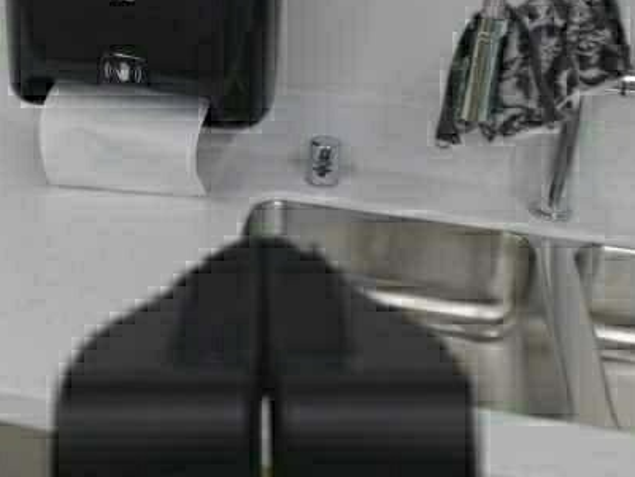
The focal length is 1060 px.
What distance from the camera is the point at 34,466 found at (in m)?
0.924

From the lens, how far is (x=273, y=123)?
1347 mm

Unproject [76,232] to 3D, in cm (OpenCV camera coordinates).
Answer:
(-26.3, -0.6, 113.7)

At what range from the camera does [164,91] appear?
3.805 ft

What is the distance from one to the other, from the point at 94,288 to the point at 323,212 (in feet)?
1.111

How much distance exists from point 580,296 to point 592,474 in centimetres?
33.4

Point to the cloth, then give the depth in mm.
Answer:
(545, 54), 1125 mm

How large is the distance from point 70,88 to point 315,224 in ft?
1.090

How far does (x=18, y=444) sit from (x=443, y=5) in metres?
0.715

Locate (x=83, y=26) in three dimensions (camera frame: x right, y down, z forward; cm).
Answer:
(-25.7, -23.3, 114.2)

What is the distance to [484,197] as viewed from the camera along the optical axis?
1323mm

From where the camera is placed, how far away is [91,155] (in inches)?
46.78

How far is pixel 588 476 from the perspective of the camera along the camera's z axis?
849 millimetres

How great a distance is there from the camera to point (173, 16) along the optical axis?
3.689ft

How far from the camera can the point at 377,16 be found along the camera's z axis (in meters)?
1.283
